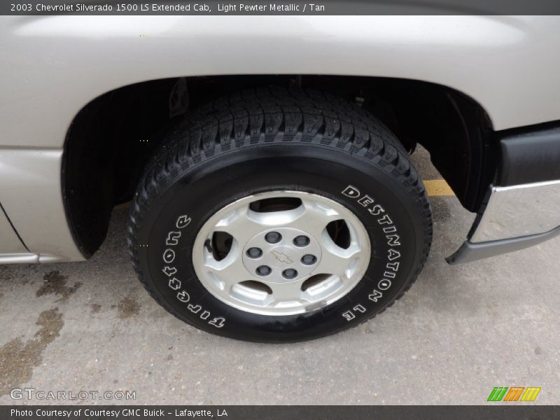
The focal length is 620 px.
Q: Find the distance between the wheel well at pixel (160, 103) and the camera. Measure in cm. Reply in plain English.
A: The camera sees the wheel well at pixel (160, 103) at a depth of 167.7 cm.
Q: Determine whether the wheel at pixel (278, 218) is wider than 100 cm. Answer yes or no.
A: No
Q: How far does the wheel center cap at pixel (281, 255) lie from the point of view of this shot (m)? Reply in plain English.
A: The wheel center cap at pixel (281, 255) has a depth from the camera of 1.531 m.
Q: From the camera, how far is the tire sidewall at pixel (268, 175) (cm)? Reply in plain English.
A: From the lens, the tire sidewall at pixel (268, 175) is about 136.8 cm away.
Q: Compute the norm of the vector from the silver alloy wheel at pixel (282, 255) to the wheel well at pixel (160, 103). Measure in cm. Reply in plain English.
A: Measured in 3D, the distance from the silver alloy wheel at pixel (282, 255) to the wheel well at pixel (160, 103) is 54.2 cm.
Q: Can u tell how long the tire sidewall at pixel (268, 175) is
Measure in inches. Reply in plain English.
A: Along its longest axis, the tire sidewall at pixel (268, 175) measures 26.2 in.
